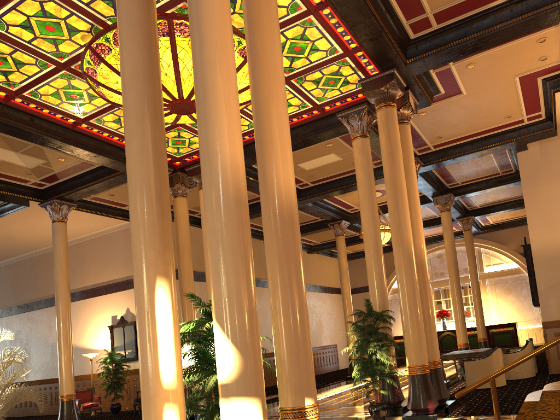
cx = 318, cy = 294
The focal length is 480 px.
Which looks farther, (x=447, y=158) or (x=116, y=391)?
(x=116, y=391)

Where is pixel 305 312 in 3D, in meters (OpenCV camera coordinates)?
(-0.11, 0.16, 4.37)

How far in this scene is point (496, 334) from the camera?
20528mm

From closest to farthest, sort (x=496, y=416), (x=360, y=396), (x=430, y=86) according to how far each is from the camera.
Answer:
(x=496, y=416) < (x=430, y=86) < (x=360, y=396)

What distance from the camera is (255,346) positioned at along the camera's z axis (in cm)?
360

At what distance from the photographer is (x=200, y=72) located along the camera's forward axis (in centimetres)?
377

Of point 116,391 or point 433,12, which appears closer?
point 433,12

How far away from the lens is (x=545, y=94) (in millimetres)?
10157

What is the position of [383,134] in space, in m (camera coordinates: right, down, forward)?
(1.10, -2.74, 8.15)

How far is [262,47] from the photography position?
4547 millimetres

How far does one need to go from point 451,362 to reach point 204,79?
60.1 ft

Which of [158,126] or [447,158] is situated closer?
[158,126]

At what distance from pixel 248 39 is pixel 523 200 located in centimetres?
1669

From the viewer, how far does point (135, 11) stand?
13.8 feet

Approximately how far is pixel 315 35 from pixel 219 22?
160 inches

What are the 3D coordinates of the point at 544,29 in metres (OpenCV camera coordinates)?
(3.73, -4.42, 7.92)

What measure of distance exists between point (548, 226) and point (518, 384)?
14.0ft

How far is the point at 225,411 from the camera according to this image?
3515 mm

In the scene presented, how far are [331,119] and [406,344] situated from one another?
16.9 feet

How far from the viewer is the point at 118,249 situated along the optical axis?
16.3m

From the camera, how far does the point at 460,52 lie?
776cm

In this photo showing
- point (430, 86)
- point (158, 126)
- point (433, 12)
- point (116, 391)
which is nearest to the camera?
point (158, 126)

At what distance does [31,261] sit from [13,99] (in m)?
12.3
